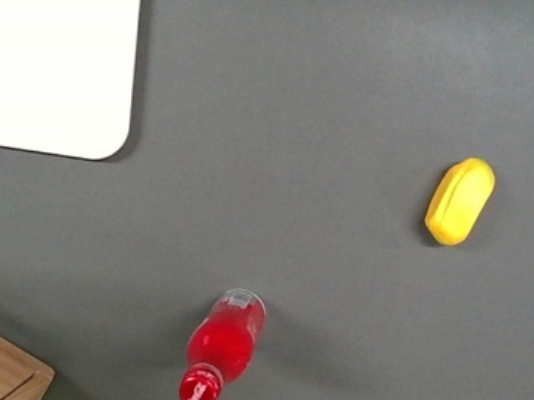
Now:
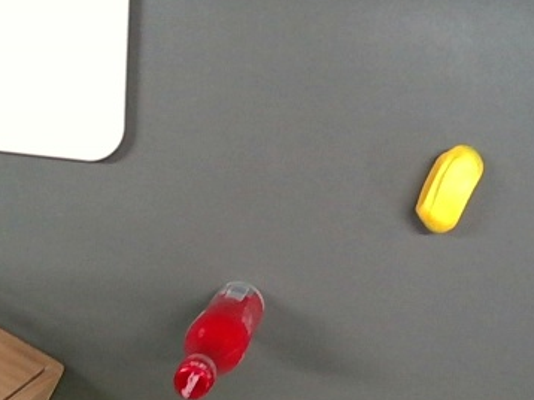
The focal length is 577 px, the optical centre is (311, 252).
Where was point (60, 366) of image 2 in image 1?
[51, 371]
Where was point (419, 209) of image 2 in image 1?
[429, 221]
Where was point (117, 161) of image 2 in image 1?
[120, 161]
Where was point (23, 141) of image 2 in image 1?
[22, 135]
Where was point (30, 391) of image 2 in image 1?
[20, 397]
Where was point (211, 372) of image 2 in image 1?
[218, 382]
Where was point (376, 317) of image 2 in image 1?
[380, 329]
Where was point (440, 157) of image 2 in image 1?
[452, 169]
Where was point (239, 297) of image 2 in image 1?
[242, 305]
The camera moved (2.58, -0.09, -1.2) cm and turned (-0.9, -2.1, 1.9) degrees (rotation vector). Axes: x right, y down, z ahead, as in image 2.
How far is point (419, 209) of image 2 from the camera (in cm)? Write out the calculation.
Match in image 1: (429, 221)
Lens distortion: small
Corrected for the turn = (429, 221) rotated by (0.9, 2.1, -1.9) degrees = (450, 207)
Disparity in x = 450 - 419 = 31 px
Pixels from centre = 450 - 311 = 139 px
Depth = (focal length * move right - pixels from centre * move ahead) / disparity = (577 * 2.58 - 139 * (-1.2)) / 31 = (1488.66 - (-166.8)) / 31 = 1655.46 / 31 = 53.4 cm
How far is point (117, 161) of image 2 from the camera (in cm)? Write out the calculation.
Match in image 1: (120, 161)
Lens distortion: small
Corrected for the turn = (120, 161) rotated by (0.9, 2.1, -1.9) degrees = (140, 159)
Disparity in x = 140 - 117 = 23 px
Pixels from centre = 140 - 311 = -171 px
Depth = (focal length * move right - pixels from centre * move ahead) / disparity = (577 * 2.58 - (-171) * (-1.2)) / 23 = (1488.66 - 205.2) / 23 = 1283.46 / 23 = 55.8 cm
